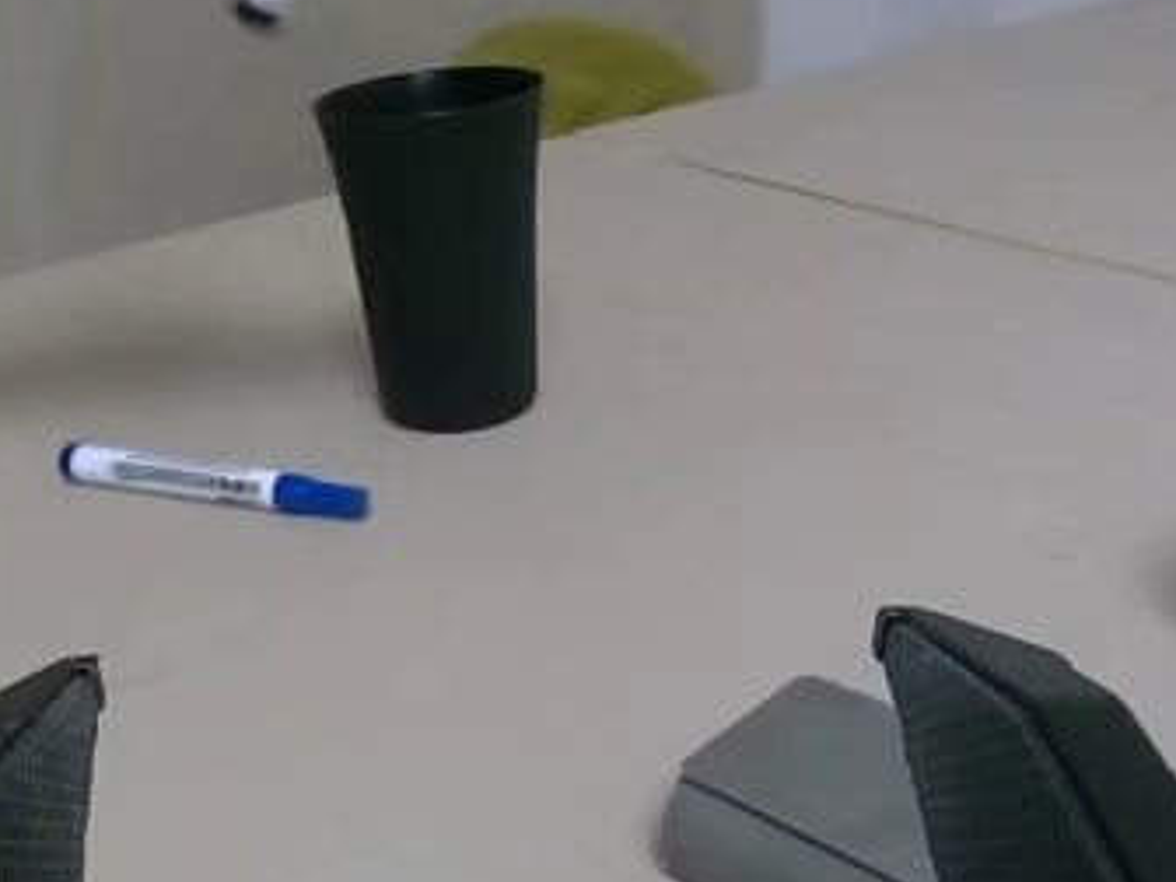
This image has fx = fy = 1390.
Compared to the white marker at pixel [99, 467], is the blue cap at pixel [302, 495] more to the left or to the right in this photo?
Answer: right
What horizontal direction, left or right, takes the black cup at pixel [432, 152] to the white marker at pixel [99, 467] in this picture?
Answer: left
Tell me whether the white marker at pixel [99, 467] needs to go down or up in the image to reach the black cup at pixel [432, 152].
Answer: up
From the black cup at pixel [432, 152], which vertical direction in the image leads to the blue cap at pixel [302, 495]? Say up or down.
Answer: down
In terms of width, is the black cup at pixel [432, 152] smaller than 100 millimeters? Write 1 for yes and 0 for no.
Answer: 1
